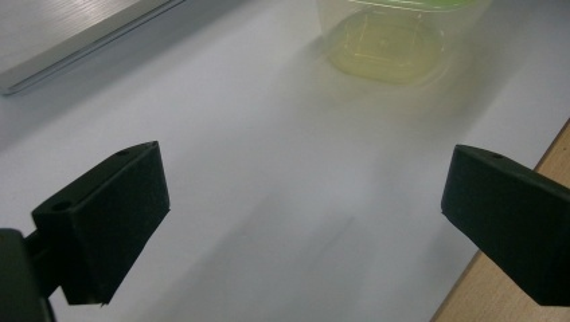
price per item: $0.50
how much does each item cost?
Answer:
each item costs $0.50.
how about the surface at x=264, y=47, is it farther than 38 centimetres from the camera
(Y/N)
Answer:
N.
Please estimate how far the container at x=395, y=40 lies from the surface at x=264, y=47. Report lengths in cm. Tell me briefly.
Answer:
Best guess: 8.6 centimetres.
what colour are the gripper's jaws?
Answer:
they're a very dark, nearly black colour.
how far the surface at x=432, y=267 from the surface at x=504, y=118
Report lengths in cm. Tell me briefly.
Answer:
Around 9.4 centimetres.
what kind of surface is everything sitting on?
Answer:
a smooth white surface
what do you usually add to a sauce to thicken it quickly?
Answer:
a cornstarch slurry
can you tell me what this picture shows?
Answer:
a gripper's two dark jaws are open over a white surface, with a clear plastic tub at the top and part of a silvery object in the upper left corner.
